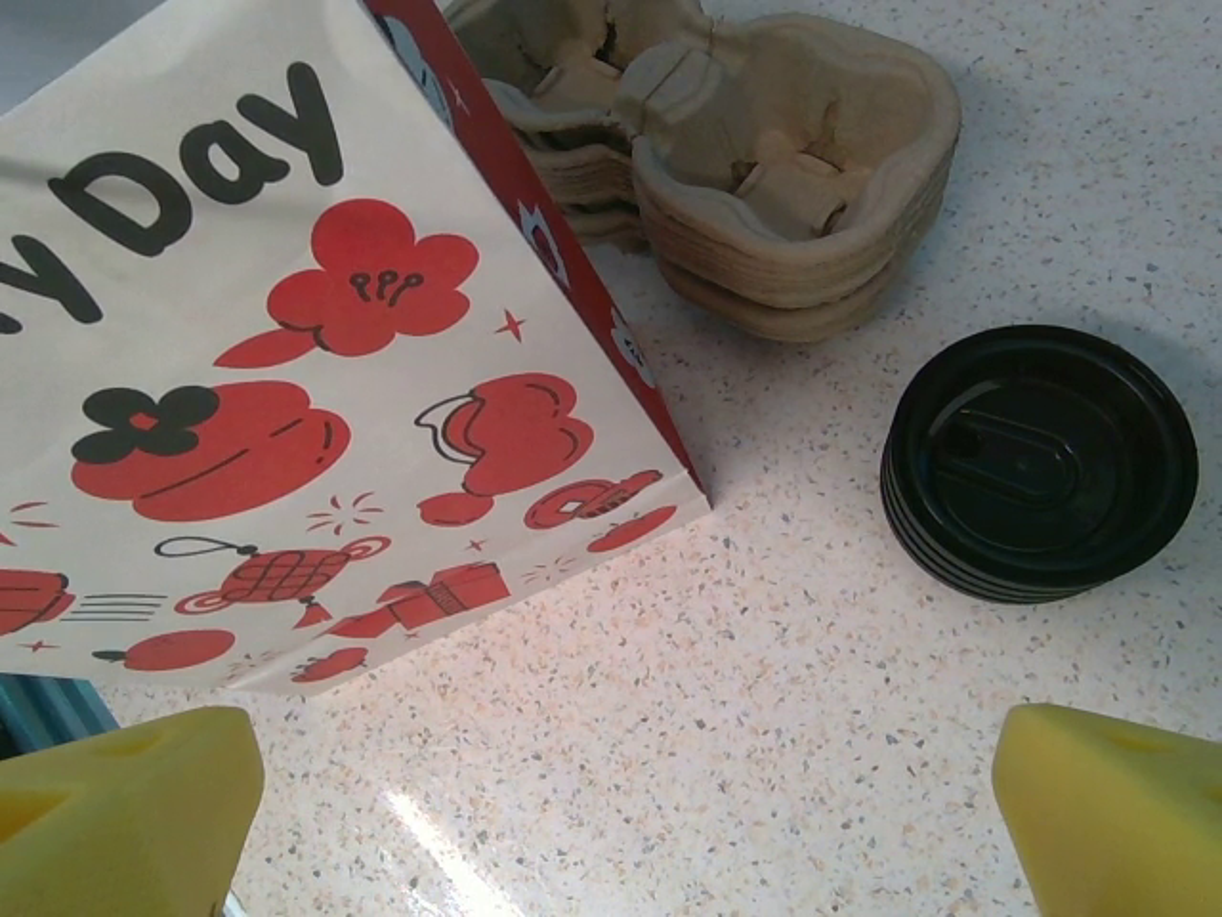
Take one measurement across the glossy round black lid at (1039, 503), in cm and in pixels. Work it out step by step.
Physical size ≈ 9.1 cm
Edges: (1039, 327), (1039, 600)
Apparent size = 600 - 327 = 273 px
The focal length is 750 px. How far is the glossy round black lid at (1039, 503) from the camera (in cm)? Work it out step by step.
Depth = focal length * physical size / apparent size = 750 * 9.1 / 273 = 25.0 cm
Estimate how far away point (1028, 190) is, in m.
0.33
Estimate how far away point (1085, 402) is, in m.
0.25
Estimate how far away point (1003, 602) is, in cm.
26.1
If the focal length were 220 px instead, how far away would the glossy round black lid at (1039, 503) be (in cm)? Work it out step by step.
Depth = focal length * physical size / apparent size = 220 * 9.1 / 273 = 7.3 cm
